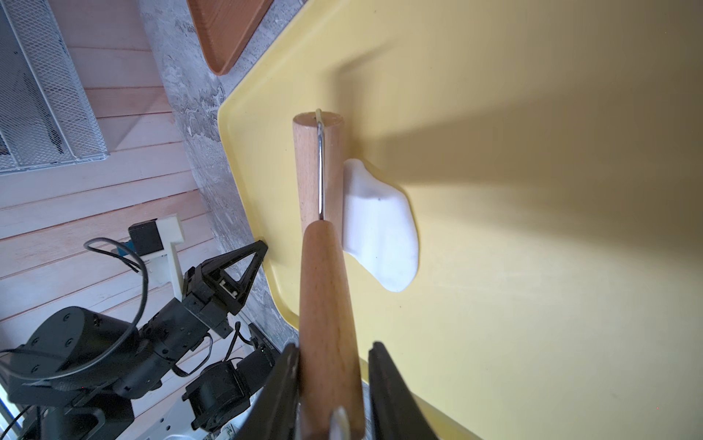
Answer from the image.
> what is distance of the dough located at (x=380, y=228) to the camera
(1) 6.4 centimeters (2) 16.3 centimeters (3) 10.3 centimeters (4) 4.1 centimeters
2
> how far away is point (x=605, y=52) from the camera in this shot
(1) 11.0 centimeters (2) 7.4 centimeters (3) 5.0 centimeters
2
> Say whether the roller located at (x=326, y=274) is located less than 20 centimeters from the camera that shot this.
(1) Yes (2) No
1
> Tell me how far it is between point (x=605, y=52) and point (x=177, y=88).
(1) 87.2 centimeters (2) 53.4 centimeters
2
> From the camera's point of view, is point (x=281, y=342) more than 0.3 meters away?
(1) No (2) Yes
2
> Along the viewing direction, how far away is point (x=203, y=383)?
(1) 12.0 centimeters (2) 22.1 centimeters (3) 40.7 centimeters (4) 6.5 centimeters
3
